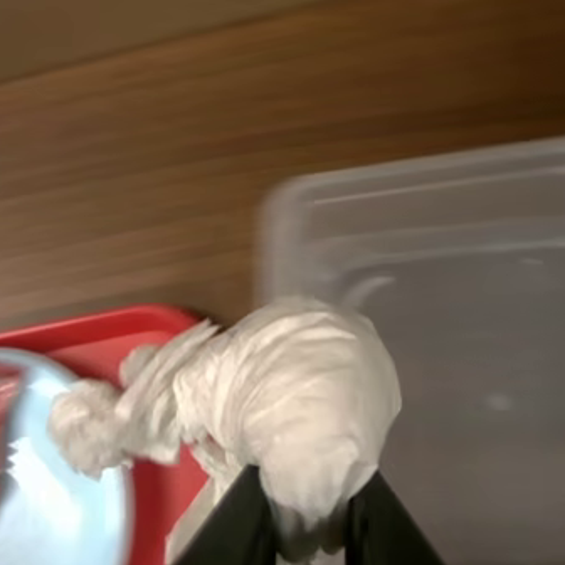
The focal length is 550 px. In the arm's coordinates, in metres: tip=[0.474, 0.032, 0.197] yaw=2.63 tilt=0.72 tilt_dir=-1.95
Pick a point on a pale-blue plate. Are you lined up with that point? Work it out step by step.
Pale-blue plate: at (54, 542)
Where the gripper would land if lowered straight down: (308, 481)
Offset right in the picture ≈ -0.163 m
Offset up in the picture ≈ -0.048 m
Picture right, in the arm's axes = (cos(yaw), sin(yaw)) = (cos(2.63), sin(2.63)) = (-0.872, 0.490)
Picture up, in the arm's axes = (-sin(yaw), cos(yaw)) = (-0.490, -0.872)
Move = offset right × picture right + offset up × picture up = -0.163 × (-0.872, 0.490) + (-0.048) × (-0.490, -0.872) = (0.166, -0.038) m
Goal = tip + move = (0.474, 0.032) + (0.166, -0.038) = (0.640, -0.006) m
Distance to move = √(0.166² + (-0.038)²) = 0.170 m
Lined up (within 0.02 m)? 0.170 ≥ 0.02, so no
